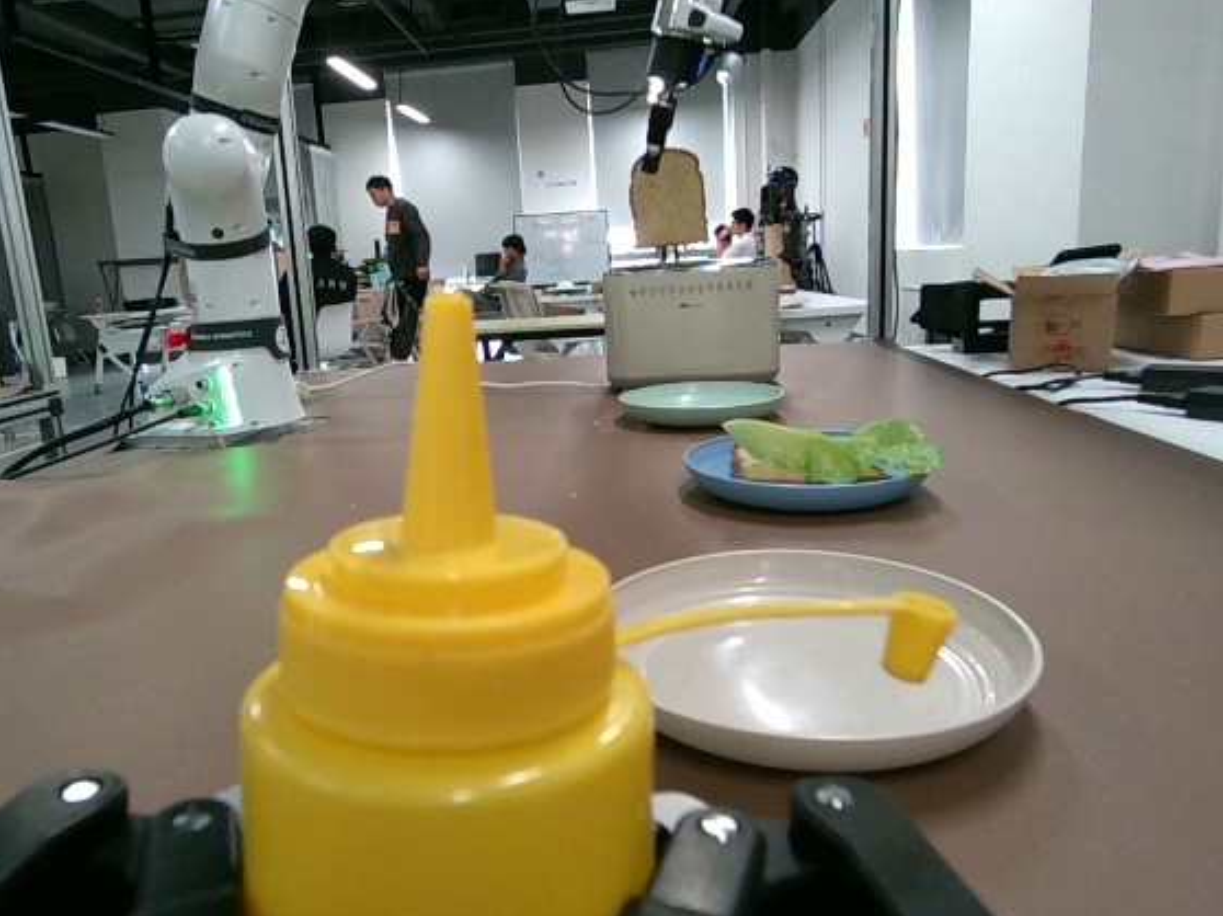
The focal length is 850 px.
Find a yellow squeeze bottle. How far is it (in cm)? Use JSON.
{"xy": [448, 724], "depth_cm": 8.9}
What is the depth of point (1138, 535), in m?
0.545
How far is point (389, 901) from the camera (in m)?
0.085
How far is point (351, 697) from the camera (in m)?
0.088
